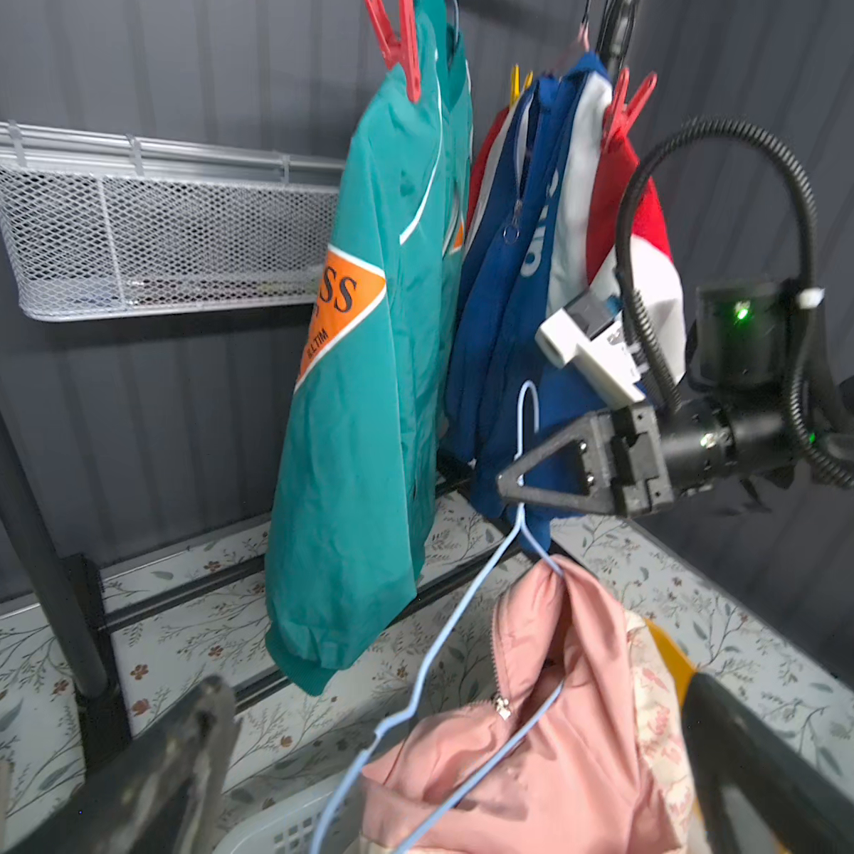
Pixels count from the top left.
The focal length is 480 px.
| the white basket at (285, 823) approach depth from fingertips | 12 cm |
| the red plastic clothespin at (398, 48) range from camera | 28 cm |
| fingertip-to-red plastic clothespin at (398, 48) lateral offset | Left: 3 cm |
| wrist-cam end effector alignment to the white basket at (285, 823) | Left: 12 cm; down: 30 cm |
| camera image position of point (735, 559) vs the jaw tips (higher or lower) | Higher |
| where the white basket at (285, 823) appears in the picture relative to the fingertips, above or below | Below |
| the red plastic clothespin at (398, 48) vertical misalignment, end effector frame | Up: 15 cm |
